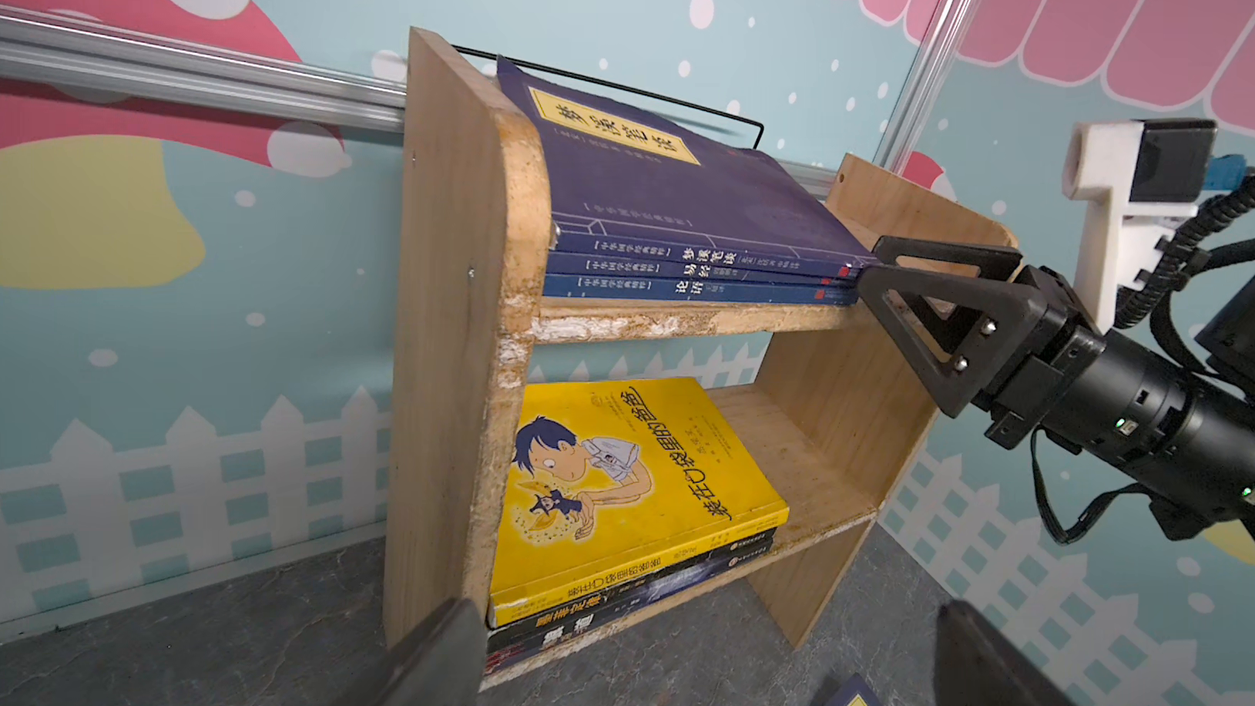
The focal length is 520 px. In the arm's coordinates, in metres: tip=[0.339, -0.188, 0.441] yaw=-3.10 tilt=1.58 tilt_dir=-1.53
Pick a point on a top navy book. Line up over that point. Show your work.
Top navy book: at (656, 193)
Where the gripper would land: below the image
Error right in the image ≈ -0.029 m
Error up in the image ≈ 0.171 m
Image right, in the arm's axes = (cos(yaw), sin(yaw)) = (cos(-3.10), sin(-3.10)) = (-0.999, -0.042)
Image up, in the arm's axes = (-sin(yaw), cos(yaw)) = (0.042, -0.999)
Move = error right × image right + error up × image up = -0.029 × (-0.999, -0.042) + 0.171 × (0.042, -0.999) = (0.036, -0.170) m
Goal = tip + move = (0.339, -0.188) + (0.036, -0.170) = (0.375, -0.358) m
Length of the move = √(0.036² + (-0.170)²) = 0.174 m
Already lined up (within 0.02 m)? 0.174 ≥ 0.02, so no
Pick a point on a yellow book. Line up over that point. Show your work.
Yellow book: at (635, 485)
Where the gripper would land: below the image
Error right in the image ≈ 0.002 m
Error up in the image ≈ 0.208 m
Image right, in the arm's axes = (cos(yaw), sin(yaw)) = (cos(-3.10), sin(-3.10)) = (-0.999, -0.042)
Image up, in the arm's axes = (-sin(yaw), cos(yaw)) = (0.042, -0.999)
Move = error right × image right + error up × image up = 0.002 × (-0.999, -0.042) + 0.208 × (0.042, -0.999) = (0.007, -0.208) m
Goal = tip + move = (0.339, -0.188) + (0.007, -0.208) = (0.346, -0.396) m
Length of the move = √(0.007² + (-0.208)²) = 0.208 m
Already lined up (within 0.02 m)? 0.208 ≥ 0.02, so no
